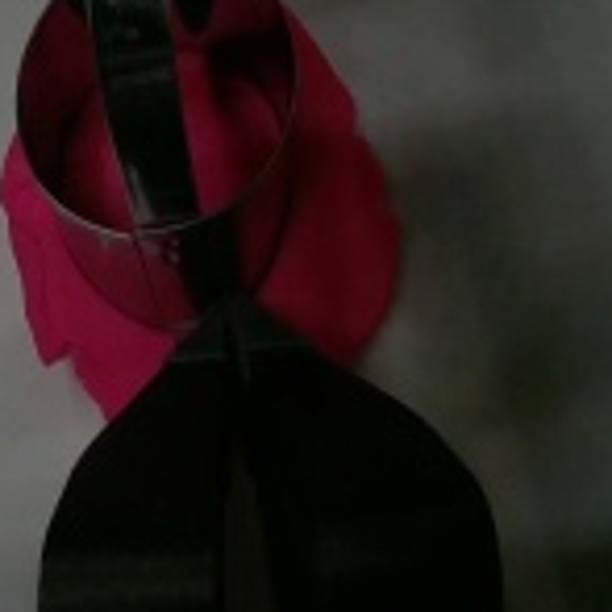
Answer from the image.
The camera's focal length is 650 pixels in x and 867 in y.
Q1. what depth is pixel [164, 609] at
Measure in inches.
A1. 2.8 inches.

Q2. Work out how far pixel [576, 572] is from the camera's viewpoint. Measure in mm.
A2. 135 millimetres.

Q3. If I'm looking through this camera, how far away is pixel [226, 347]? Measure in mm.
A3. 125 millimetres.

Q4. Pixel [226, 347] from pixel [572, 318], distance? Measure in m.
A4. 0.077 metres.

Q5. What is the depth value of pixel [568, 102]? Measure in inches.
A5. 6.6 inches.

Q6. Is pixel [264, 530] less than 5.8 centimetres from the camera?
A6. No.

